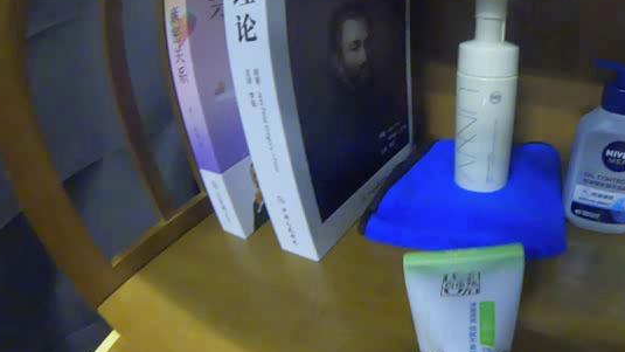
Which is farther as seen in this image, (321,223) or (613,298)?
(321,223)

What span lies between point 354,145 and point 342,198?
4.3 cm

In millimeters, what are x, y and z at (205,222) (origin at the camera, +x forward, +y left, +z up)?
(335, 100, -43)

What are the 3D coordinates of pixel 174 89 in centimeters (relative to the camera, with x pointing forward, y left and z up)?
(29.2, 11.9, 7.9)

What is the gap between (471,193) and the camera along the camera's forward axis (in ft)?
0.838

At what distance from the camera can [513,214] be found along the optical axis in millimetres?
218

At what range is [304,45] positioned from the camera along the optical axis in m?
0.208

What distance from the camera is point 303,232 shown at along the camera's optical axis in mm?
251

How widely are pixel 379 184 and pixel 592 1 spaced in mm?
252

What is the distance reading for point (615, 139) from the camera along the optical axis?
0.566ft

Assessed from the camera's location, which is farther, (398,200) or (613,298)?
(398,200)

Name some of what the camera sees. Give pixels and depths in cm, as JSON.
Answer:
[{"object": "white pump bottle", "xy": [486, 94], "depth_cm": 22.8}, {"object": "folded blue cloth", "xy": [467, 213], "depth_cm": 23.1}, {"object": "blue pump", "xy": [616, 158], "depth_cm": 17.7}]

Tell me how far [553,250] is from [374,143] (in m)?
0.158

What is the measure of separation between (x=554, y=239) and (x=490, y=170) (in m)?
0.078

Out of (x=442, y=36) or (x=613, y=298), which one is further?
(x=442, y=36)

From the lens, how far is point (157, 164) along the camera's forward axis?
0.302 m

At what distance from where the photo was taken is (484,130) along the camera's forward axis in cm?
24.1

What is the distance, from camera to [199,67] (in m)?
0.235
